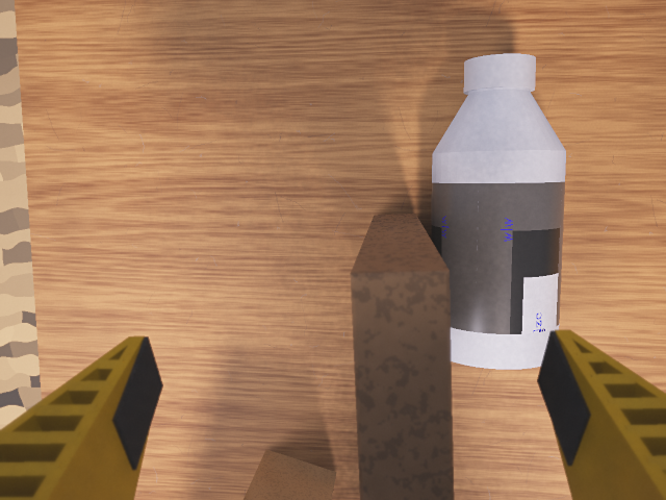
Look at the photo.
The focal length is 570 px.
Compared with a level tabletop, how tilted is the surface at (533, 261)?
22 degrees

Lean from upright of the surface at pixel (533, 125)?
48 degrees

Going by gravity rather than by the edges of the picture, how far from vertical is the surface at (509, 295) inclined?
88 degrees

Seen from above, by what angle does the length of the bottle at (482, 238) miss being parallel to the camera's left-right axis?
89 degrees

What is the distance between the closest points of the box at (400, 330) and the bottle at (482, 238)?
0.2 inches

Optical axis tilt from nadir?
10 degrees

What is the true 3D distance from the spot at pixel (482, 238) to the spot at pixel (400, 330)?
4.8 inches

